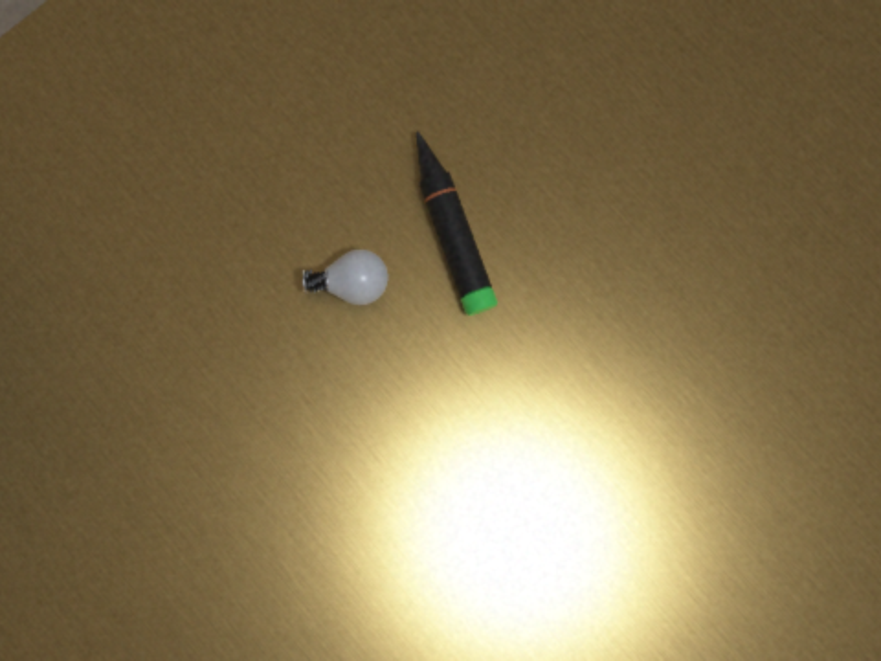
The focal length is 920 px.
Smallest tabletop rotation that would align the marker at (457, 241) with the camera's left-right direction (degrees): 70
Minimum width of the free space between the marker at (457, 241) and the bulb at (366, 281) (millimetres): 30
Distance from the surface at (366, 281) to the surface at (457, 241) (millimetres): 51
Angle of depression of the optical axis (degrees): 81
